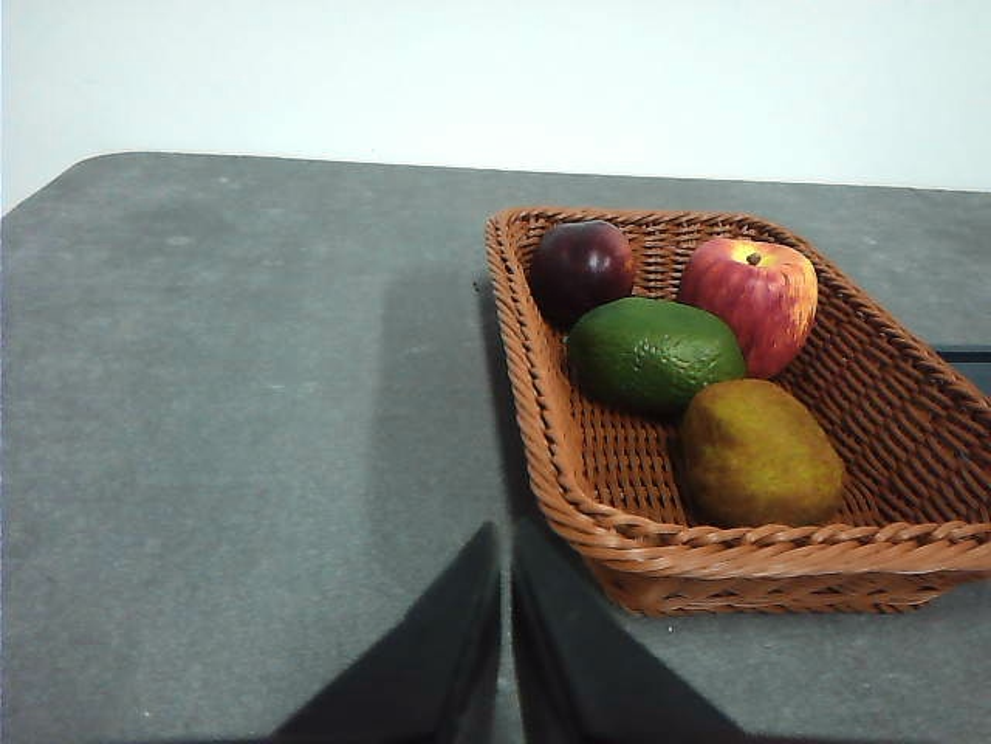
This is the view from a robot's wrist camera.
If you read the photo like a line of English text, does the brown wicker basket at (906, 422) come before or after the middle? after
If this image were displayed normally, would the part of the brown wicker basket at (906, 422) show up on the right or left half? right
